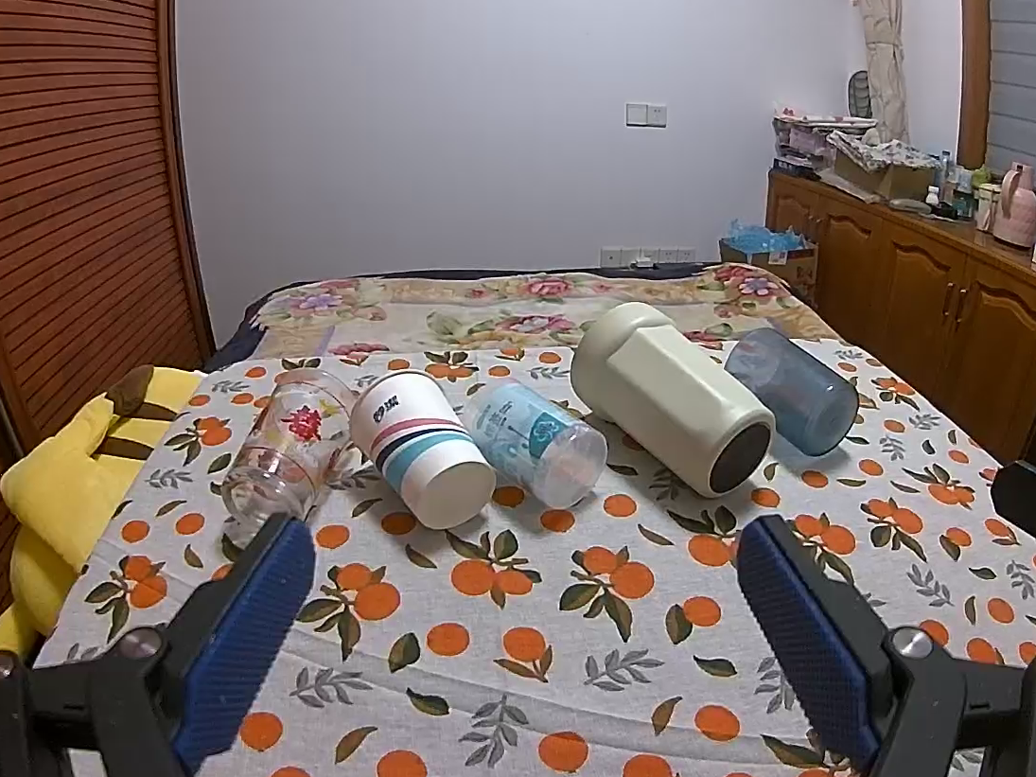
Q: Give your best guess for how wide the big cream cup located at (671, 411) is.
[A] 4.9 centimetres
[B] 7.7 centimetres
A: B
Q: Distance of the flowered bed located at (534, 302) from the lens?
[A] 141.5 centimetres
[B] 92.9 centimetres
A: A
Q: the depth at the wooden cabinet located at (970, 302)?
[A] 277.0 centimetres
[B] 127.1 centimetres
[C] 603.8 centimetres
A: B
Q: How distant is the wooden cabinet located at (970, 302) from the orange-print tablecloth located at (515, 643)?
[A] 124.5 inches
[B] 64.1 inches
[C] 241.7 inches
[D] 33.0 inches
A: B
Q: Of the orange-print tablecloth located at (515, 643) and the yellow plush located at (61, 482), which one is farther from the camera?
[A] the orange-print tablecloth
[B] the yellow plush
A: B
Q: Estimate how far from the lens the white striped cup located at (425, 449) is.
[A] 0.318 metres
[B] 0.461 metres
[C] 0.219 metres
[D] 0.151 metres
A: A
